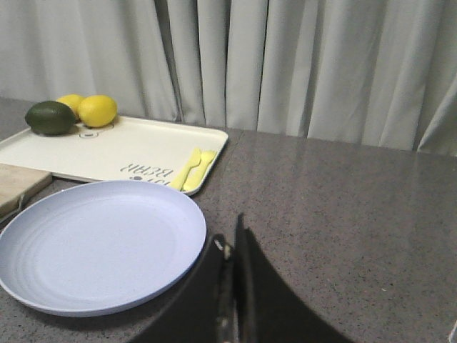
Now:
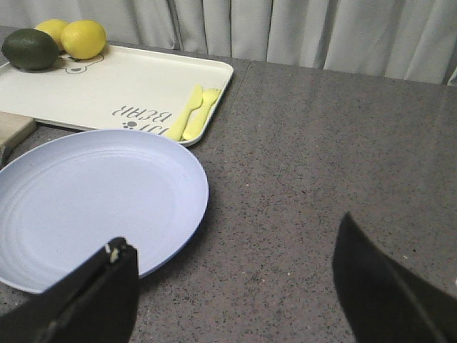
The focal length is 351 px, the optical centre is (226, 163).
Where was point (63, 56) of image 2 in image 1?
[77, 124]
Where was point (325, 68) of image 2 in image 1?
[309, 136]
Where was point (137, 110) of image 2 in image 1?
[142, 167]
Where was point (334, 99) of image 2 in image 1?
[317, 161]
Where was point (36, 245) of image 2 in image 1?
[49, 276]
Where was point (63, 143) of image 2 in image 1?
[77, 191]
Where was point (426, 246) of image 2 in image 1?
[402, 280]
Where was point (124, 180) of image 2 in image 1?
[130, 223]
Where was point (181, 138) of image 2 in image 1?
[182, 189]
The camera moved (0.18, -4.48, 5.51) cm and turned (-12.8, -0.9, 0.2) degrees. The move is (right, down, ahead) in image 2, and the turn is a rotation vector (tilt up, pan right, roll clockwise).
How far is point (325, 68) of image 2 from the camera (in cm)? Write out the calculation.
Same point in image 1: (309, 136)
Lens distortion: small
With the camera's turn undone = (309, 136) rotated by (12.8, 0.9, -0.2) degrees = (318, 54)
Shift in y = 54 - 68 = -14 px
Pixels from centre = 54 - 163 = -109 px
Depth = (focal length × move down - pixels from centre × move ahead) / shift = (351 × (-4.48) - (-109) × 5.51) / (-14) = (-1572.48 - (-600.59)) / (-14) = -971.89 / (-14) = 69.4 cm
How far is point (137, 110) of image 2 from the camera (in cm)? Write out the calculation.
Same point in image 1: (142, 167)
Lens distortion: small
With the camera's turn undone = (142, 167) rotated by (12.8, 0.9, -0.2) degrees = (146, 88)
Shift in y = 88 - 110 = -22 px
Pixels from centre = 88 - 163 = -75 px
Depth = (focal length × move down - pixels from centre × move ahead) / shift = (351 × (-4.48) - (-75) × 5.51) / (-22) = (-1572.48 - (-413.25)) / (-22) = -1159.23 / (-22) = 52.7 cm
